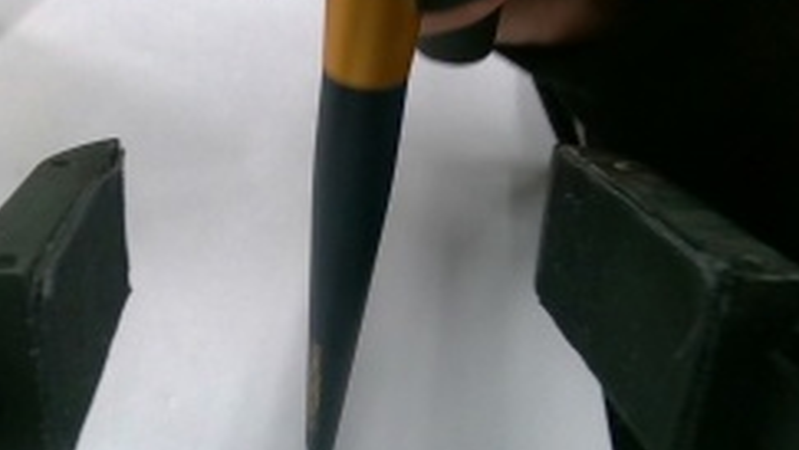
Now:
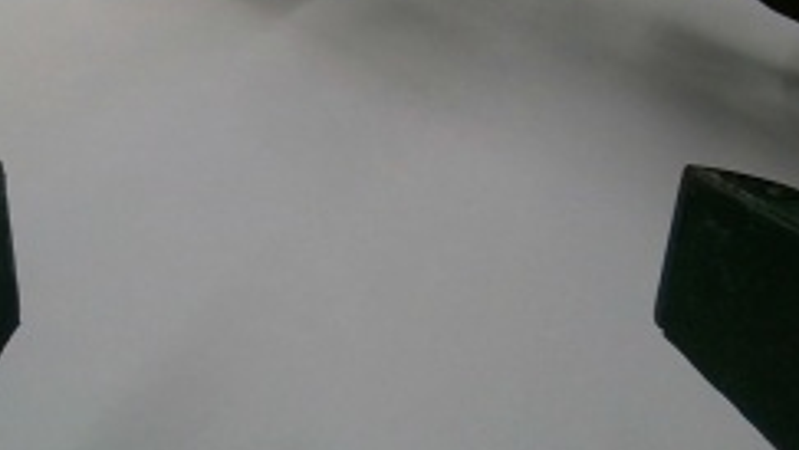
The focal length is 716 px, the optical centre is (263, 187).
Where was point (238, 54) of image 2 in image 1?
out of view
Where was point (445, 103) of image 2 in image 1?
[135, 224]
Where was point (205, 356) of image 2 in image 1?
out of view
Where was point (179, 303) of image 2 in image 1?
out of view
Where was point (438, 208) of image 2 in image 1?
[127, 416]
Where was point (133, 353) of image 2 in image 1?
out of view
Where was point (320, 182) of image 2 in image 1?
out of view
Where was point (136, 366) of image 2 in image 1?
out of view
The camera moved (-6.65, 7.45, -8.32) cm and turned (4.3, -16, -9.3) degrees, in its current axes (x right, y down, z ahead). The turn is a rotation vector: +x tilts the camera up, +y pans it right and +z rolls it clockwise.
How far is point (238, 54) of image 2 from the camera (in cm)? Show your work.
Match in image 1: out of view, so can't triangulate
Depth ≈ 35.9 cm
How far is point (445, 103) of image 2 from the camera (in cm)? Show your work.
Match in image 1: (135, 224)
Lens distortion: small
Corrected for the turn = (135, 224) rotated by (-4.3, 16, 9.3) degrees = (327, 273)
Shift in y = 273 − 103 = 170 px
Pixels from centre = 273 − 187 = 86 px
Depth = (focal length × move down − pixels from centre × move ahead) / shift = (716 × 7.45 − 86 × (-8.32)) / 170 = (5334.2 − (-715.52)) / 170 = 6049.72 / 170 = 35.6 cm
